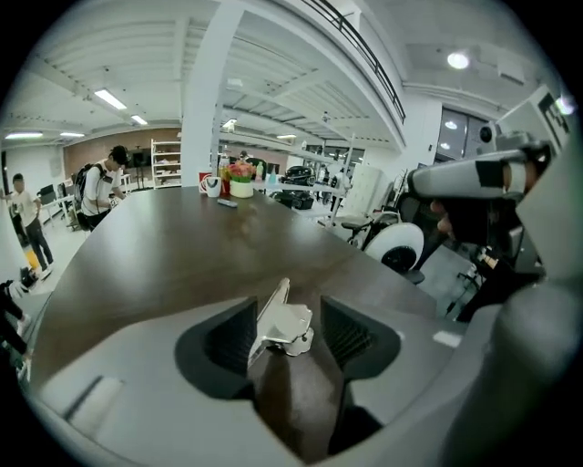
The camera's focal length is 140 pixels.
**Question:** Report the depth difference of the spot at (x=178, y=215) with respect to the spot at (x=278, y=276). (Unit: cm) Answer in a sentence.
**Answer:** Seen from the camera, the spot at (x=178, y=215) lies further off than the spot at (x=278, y=276) by about 14.1 centimeters.

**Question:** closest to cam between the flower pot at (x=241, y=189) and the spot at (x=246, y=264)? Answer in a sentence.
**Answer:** Comparing how far the flower pot at (x=241, y=189) and the spot at (x=246, y=264) are from the camera, the nearer is the spot at (x=246, y=264).

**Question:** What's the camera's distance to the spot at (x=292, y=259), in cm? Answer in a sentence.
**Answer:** In camera coordinates, the spot at (x=292, y=259) has a depth of 31.1 centimeters.

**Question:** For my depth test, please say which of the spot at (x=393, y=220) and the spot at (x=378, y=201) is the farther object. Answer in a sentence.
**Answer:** From the camera's viewpoint, the farther of the spot at (x=393, y=220) and the spot at (x=378, y=201) is the spot at (x=378, y=201).

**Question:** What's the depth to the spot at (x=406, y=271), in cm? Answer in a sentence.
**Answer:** Seen from the camera, the spot at (x=406, y=271) lies at a depth of 56.9 centimeters.

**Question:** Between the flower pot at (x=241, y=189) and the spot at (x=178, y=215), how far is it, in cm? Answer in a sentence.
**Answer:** The estimated distance from the flower pot at (x=241, y=189) to the spot at (x=178, y=215) is 33.5 centimeters.

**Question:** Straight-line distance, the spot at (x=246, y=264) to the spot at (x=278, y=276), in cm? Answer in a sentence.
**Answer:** From the spot at (x=246, y=264) to the spot at (x=278, y=276) it is 7.0 centimeters.

